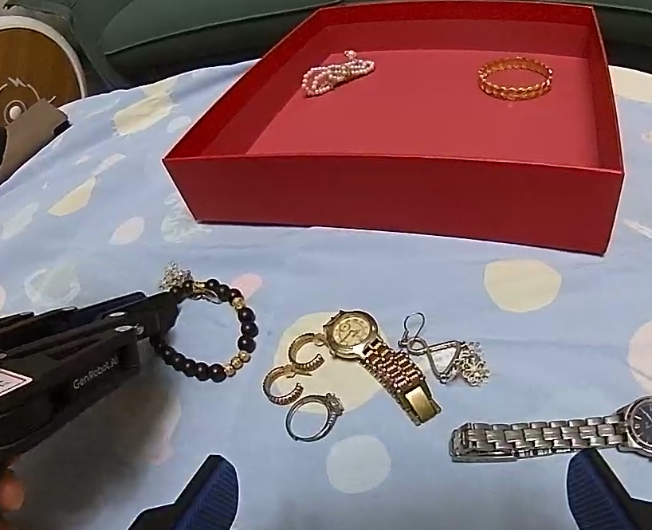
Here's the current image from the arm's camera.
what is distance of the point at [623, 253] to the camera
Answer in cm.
The depth is 20.3 cm.
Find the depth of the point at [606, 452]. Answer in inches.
That's 5.8 in.
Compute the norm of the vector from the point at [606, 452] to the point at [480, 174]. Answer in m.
It comes to 0.125 m.
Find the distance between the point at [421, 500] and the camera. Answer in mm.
Maybe 157 mm.
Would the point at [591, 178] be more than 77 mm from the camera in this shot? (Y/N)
Y
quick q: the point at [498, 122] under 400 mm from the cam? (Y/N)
Y
